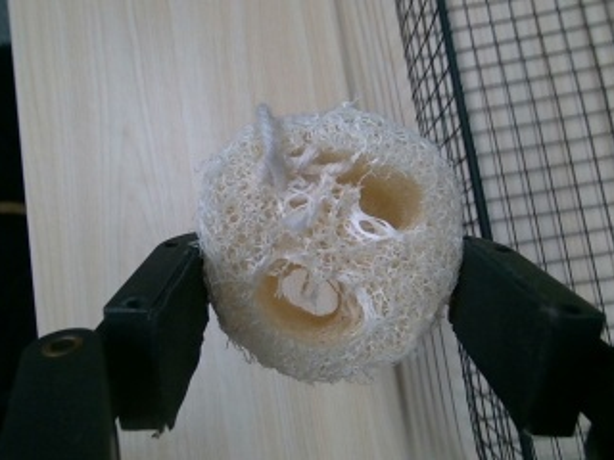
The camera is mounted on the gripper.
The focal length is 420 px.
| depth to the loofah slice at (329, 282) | 7.7 cm |
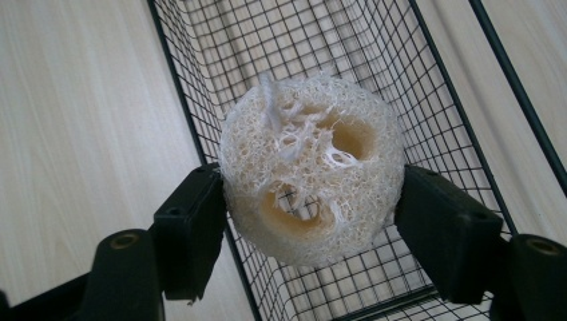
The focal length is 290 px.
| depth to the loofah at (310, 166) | 7.5 cm |
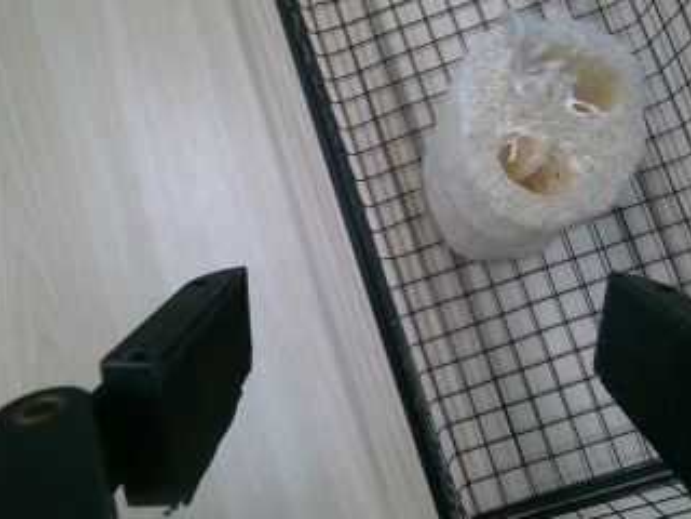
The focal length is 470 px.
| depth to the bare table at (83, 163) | 24.7 cm |
